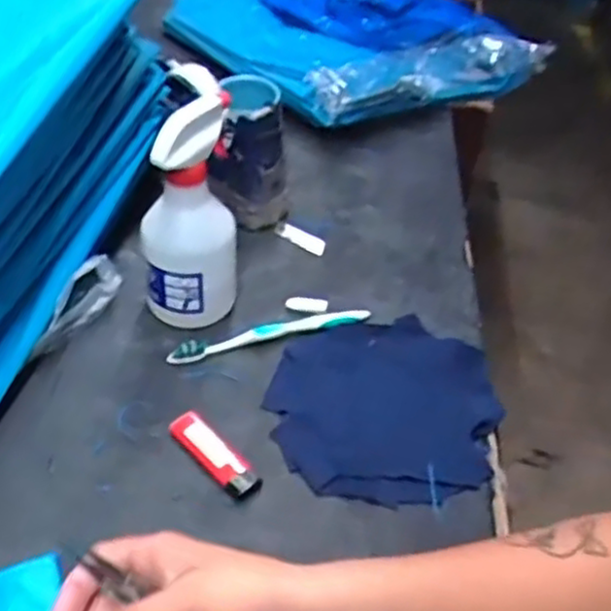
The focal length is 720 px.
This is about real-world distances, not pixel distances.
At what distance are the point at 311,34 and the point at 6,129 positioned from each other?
561 millimetres

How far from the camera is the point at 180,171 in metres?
0.544

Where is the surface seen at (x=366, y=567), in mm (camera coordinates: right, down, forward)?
(31, 136, 387)

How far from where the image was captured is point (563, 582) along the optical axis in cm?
37.9

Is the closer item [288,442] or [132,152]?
[288,442]

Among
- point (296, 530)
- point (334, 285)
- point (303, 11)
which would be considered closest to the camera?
point (296, 530)

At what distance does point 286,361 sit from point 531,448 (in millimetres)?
1130

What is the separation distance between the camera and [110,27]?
545mm

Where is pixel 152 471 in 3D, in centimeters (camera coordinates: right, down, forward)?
(-11.0, 11.8, 51.9)

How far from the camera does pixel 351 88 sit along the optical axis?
2.746ft

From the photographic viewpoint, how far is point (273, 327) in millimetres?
612

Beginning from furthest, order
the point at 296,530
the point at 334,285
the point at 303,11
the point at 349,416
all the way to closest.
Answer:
1. the point at 303,11
2. the point at 334,285
3. the point at 349,416
4. the point at 296,530

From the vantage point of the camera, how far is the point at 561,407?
162.5 centimetres

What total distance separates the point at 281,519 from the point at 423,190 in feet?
1.450

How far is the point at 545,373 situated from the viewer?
1649 mm

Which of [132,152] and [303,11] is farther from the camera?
[303,11]

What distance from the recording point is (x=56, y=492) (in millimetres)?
502

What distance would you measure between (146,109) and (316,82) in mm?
222

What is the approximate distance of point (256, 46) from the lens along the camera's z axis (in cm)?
91.8

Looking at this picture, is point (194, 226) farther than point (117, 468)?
Yes

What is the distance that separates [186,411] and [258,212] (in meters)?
0.252

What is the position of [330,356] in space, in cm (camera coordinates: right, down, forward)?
(2.0, 4.2, 60.0)

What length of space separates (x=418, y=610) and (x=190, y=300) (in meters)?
0.316
